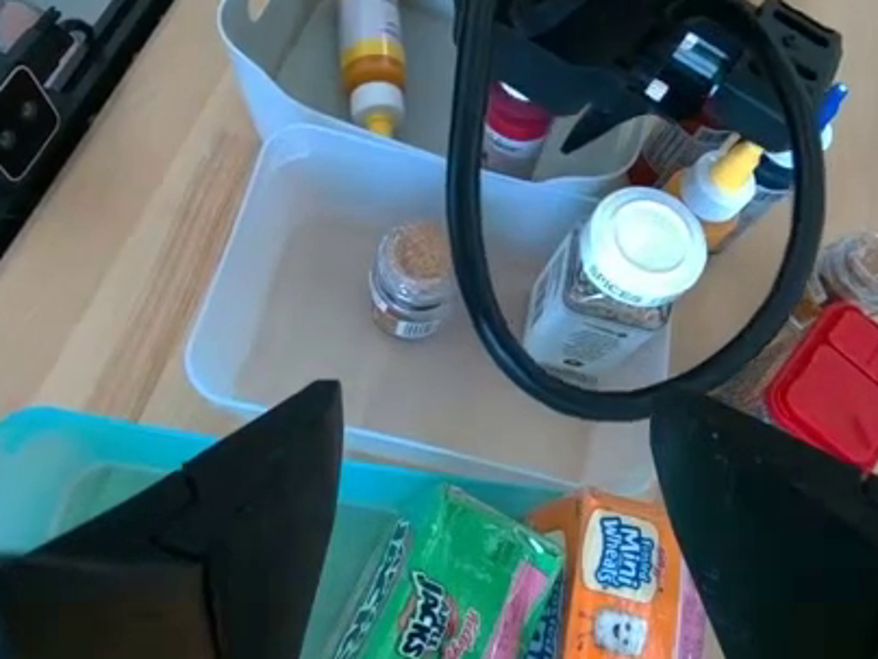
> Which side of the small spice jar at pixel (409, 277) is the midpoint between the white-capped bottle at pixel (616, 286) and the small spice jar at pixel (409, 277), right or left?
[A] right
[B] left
A
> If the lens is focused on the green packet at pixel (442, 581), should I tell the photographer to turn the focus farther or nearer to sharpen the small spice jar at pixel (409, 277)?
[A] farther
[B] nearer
A
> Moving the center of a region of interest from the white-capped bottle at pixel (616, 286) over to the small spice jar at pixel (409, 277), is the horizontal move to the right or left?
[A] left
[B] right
A
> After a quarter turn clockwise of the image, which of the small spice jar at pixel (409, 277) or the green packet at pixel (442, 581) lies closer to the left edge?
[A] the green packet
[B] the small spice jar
A
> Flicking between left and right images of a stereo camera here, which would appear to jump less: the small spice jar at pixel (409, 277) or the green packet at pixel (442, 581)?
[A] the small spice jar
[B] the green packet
A
